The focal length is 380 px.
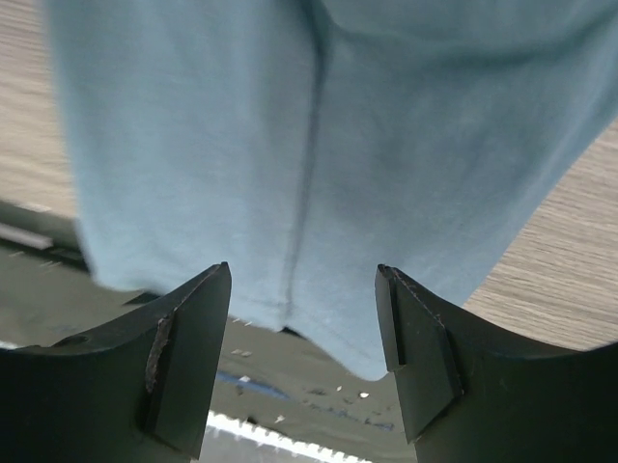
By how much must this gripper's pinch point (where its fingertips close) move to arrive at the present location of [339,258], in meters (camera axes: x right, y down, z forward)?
(0.018, -0.004, 0.047)

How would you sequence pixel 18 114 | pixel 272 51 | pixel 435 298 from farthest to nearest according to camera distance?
pixel 18 114 → pixel 272 51 → pixel 435 298

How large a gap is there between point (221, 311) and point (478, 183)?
4.48 inches

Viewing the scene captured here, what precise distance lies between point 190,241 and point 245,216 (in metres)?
0.042

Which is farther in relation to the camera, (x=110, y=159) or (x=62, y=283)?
(x=62, y=283)

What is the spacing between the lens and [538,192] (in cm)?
15.2

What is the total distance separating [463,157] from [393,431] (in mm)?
207

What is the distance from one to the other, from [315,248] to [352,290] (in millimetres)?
30

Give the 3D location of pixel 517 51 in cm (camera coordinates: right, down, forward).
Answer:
(7.0, -6.1, 12.6)

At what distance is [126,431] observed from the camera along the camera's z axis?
2.77 inches

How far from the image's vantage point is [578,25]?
0.118 m

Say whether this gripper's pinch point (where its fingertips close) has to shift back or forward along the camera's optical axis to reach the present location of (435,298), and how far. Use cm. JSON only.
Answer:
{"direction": "back", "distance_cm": 4.3}

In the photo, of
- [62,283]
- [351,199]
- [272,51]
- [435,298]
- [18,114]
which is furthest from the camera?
[62,283]

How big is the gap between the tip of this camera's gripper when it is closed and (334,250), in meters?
0.049

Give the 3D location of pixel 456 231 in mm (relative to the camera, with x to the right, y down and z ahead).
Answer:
(66, 0, 170)

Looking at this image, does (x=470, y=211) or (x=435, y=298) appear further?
(x=470, y=211)

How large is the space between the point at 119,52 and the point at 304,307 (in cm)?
15.8

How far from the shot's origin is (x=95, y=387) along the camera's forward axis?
0.189 feet

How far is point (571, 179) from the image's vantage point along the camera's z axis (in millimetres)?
163

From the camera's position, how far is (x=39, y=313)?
28.4 centimetres

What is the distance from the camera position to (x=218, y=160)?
18.9 centimetres

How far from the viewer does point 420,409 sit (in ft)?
0.320

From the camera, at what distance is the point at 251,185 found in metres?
0.190

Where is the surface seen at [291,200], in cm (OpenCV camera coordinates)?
(-1.0, -1.5, 18.7)

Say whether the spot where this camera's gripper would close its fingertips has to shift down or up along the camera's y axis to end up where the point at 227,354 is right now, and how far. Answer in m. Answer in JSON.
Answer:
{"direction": "down", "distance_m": 0.069}

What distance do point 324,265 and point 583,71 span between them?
13.3cm

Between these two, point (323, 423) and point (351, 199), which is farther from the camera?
point (323, 423)
